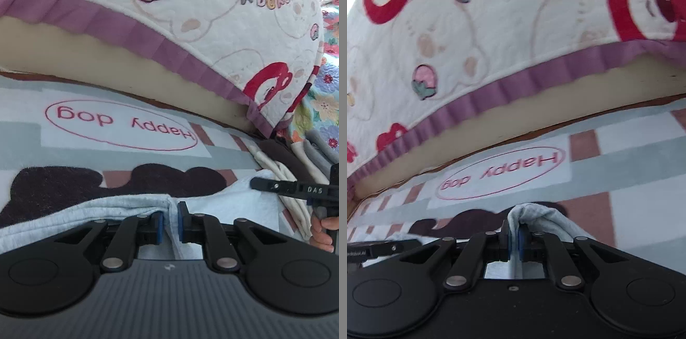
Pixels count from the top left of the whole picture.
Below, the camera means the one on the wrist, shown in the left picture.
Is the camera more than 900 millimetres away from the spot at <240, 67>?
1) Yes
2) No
2) No

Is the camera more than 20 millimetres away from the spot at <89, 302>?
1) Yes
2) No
1) Yes

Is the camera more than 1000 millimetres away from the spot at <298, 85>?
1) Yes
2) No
2) No

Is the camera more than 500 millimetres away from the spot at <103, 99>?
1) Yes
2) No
2) No

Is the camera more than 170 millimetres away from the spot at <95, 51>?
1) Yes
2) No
1) Yes

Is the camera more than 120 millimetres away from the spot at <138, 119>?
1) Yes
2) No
1) Yes

